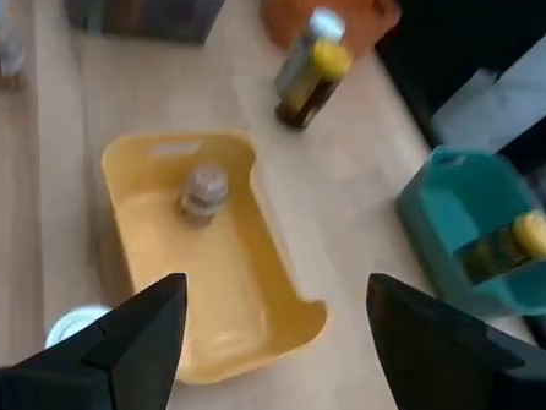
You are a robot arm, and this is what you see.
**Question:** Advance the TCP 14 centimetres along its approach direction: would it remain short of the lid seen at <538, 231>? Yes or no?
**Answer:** yes

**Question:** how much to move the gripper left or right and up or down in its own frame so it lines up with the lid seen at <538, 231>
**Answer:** 29.2 centimetres right, then 9.6 centimetres down

